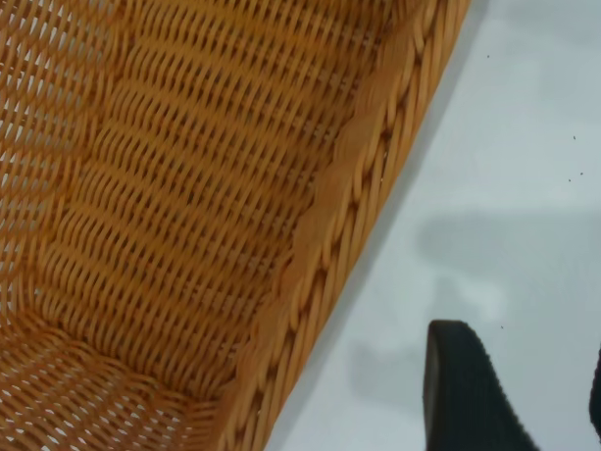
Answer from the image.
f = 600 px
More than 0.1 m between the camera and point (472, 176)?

Yes

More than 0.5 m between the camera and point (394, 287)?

No

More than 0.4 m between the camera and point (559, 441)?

No

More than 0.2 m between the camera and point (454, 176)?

Yes

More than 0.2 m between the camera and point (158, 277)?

Yes

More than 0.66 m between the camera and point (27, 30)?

No

